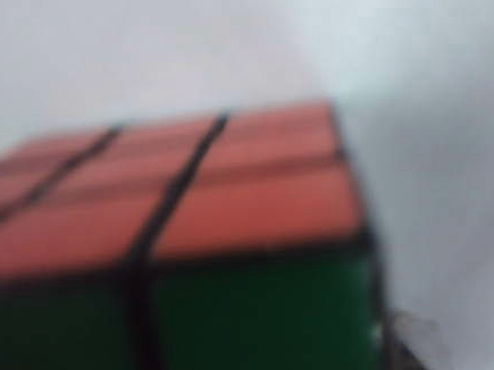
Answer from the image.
**Question:** If the end effector wanted to touch the cube at (148,259), how should it shift along each of its own axes? (in millimetres) Positive means left and down and forward.
**Answer:** [+1, -46, -26]

